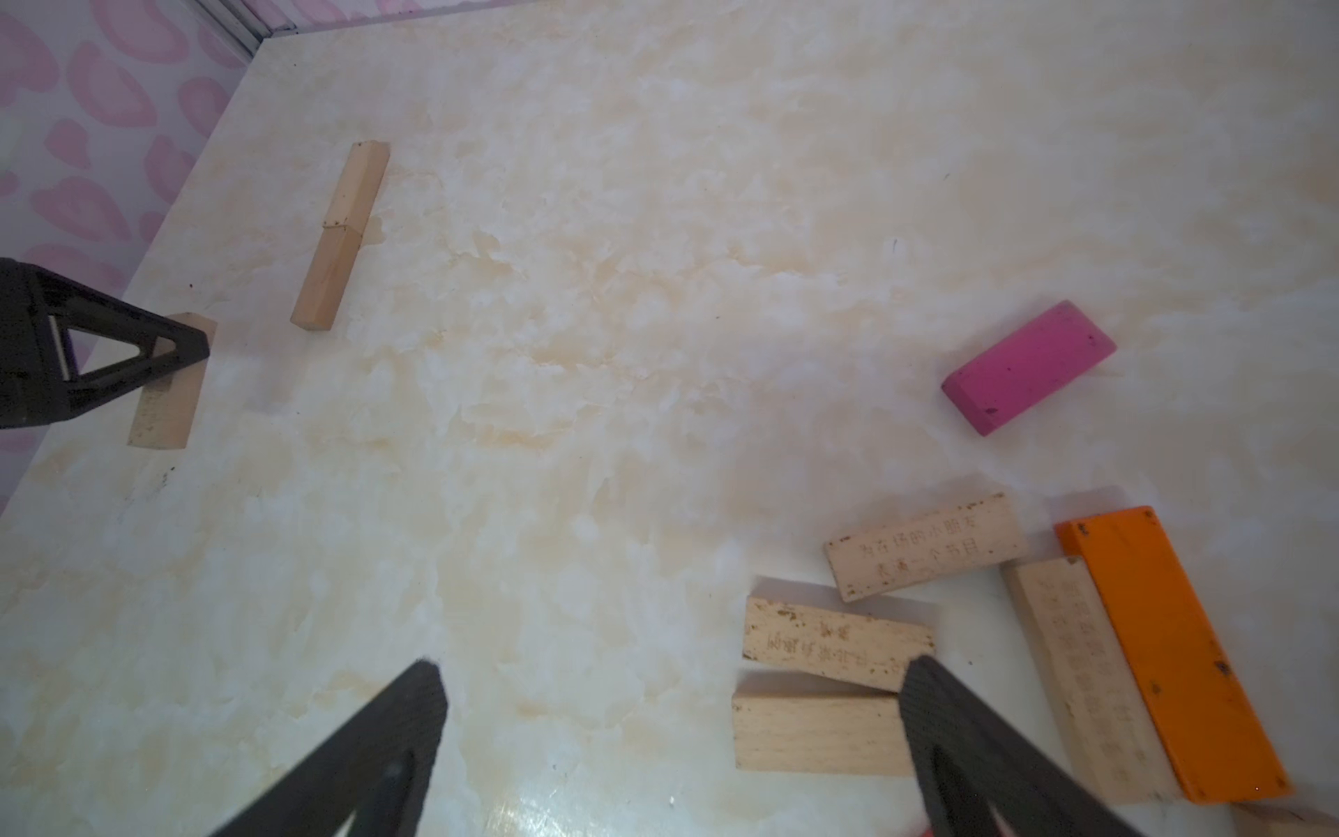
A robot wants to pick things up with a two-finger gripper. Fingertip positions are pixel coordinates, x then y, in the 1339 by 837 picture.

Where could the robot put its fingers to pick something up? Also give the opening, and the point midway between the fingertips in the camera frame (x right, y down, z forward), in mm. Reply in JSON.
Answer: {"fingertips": [[723, 629], [923, 739]], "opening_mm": 87, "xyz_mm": [66, 105, 202]}

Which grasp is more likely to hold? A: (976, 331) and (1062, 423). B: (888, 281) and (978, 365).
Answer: A

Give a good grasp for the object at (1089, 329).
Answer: [[978, 331], [1064, 421]]

